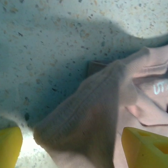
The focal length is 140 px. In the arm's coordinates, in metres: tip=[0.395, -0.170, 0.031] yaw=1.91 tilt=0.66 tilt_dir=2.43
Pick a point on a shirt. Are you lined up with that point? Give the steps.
Shirt: at (97, 105)
Where the gripper would land, going straight down: (70, 133)
Gap right in the picture ≈ 0.008 m
Gap up in the picture ≈ 0.024 m
Picture right, in the arm's axes = (cos(yaw), sin(yaw)) = (cos(1.91), sin(1.91)) = (-0.333, 0.943)
Picture up, in the arm's axes = (-sin(yaw), cos(yaw)) = (-0.943, -0.333)
Move = gap right × picture right + gap up × picture up = 0.008 × (-0.333, 0.943) + 0.024 × (-0.943, -0.333) = (-0.025, 0.000) m
Target = tip + move = (0.395, -0.170) + (-0.025, 0.000) = (0.370, -0.170) m
Length of the move = √((-0.025)² + 0.000²) = 0.025 m
Lined up (within 0.02 m)? 0.025 ≥ 0.02, so no
